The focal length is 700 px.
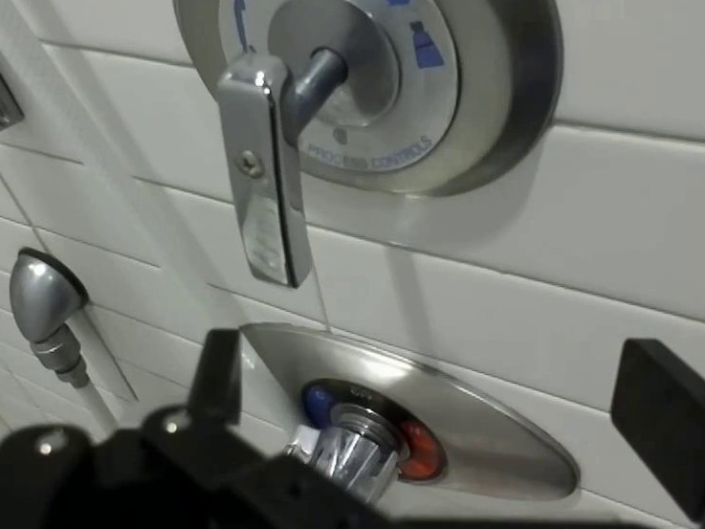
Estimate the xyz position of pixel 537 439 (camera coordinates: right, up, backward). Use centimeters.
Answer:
(9.3, -8.9, -35.8)

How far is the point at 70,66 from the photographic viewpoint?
316 millimetres

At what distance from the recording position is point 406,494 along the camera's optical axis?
1.623 feet

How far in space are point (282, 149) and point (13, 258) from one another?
0.401 metres

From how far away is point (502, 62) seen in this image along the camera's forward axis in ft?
0.685

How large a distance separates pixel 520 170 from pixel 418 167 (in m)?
0.035

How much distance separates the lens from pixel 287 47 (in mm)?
233

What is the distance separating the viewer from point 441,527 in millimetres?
94

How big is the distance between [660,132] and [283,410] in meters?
0.302

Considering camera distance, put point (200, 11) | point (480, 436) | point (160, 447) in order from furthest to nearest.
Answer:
point (480, 436) > point (200, 11) > point (160, 447)

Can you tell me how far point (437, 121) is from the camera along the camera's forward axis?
23.0 cm

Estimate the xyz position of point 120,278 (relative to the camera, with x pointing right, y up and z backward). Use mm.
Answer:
(-156, -10, -460)

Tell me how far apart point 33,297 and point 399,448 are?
0.930 feet

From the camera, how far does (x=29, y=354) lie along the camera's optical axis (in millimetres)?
682

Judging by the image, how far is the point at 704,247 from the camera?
24.2cm

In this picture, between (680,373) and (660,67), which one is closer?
(680,373)

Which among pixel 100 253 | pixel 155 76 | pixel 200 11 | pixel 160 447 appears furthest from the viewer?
pixel 100 253

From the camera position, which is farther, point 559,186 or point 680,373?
point 559,186

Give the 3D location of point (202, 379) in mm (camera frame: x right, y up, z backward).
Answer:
(-28, -21, -129)

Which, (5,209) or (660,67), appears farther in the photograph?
(5,209)

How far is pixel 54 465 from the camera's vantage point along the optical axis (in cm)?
9.7

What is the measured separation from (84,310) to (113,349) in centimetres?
5.0

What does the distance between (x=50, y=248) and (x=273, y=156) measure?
0.339 m
